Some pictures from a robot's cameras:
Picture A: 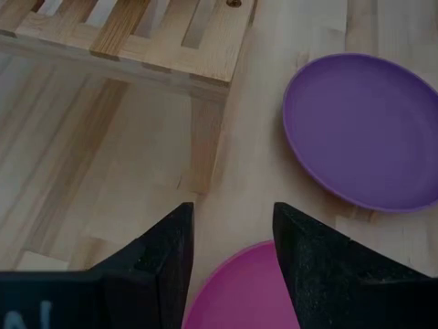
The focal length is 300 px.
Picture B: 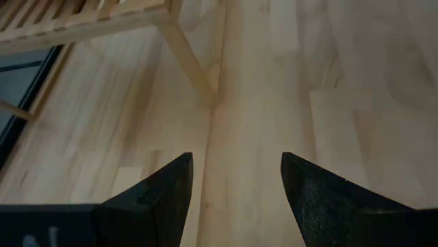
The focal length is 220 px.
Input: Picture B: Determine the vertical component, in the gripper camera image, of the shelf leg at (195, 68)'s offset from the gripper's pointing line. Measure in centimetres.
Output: 2.8 centimeters up.
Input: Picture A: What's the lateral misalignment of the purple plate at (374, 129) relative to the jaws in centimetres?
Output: I'd say 17.7 centimeters to the right.
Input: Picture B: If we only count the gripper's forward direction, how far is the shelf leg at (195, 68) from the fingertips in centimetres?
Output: The shelf leg at (195, 68) is 18.0 centimeters ahead.
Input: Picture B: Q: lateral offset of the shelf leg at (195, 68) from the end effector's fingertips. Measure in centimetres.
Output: 4.1 centimeters to the left to line up with the shelf leg at (195, 68).
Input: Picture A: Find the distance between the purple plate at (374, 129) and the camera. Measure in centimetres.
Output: I'd say 34.0 centimeters.
